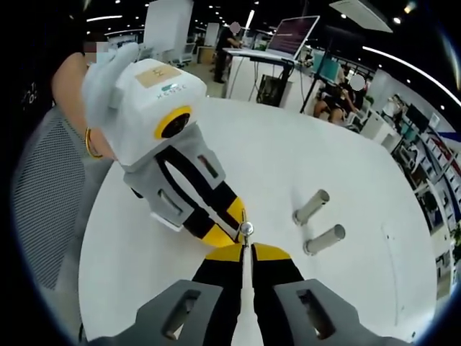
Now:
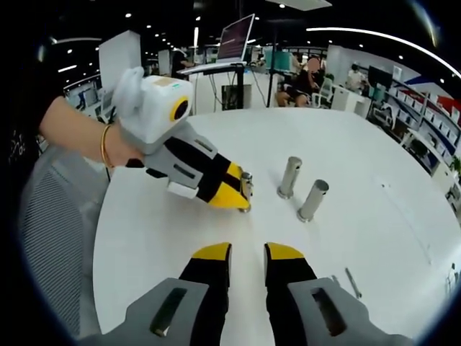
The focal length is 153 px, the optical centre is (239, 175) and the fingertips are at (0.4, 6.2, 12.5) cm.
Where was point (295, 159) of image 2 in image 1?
[325, 194]
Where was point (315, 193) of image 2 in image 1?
[330, 236]
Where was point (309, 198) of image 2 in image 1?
[322, 237]
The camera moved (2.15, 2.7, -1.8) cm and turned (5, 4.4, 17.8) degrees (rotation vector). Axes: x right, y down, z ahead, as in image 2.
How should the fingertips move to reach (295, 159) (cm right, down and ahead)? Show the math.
Same point in image 1: (325, 194)
Lens distortion: large, but it has little effect on this depth
Without the rotation = (325, 194) rotated by (-5, -4.4, -17.8) degrees = (314, 182)
Shift in y = 182 - 159 = 23 px
Pixels from centre = 182 - 175 = 7 px
Depth = (focal length * move down - pixels from centre * move ahead) / shift = (153 * 2.7 - 7 * (-1.8)) / 23 = (413.1 - (-12.6)) / 23 = 425.7 / 23 = 18.5 cm
Right of the camera ~ 7.1 cm
Down from the camera ~ -2.1 cm
From the fingertips = (right, down, depth) - fingertips = (7.1, -2.1, 18.5) - (0.4, 6.2, 12.5) = (6.7, -8.3, 6.0) cm
Between the fingers? no
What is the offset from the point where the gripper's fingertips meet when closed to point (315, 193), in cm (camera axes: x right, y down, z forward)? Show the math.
Same point in image 1: (330, 236)
Lens distortion: too large to triangulate
Estimated depth ~ 16.0 cm
Right of the camera ~ 8.6 cm
Down from the camera ~ 2.0 cm
From the fingertips = (right, down, depth) - fingertips = (8.6, 2.0, 16.0) - (0.4, 6.2, 12.5) = (8.2, -4.2, 3.5) cm
Between the fingers? no
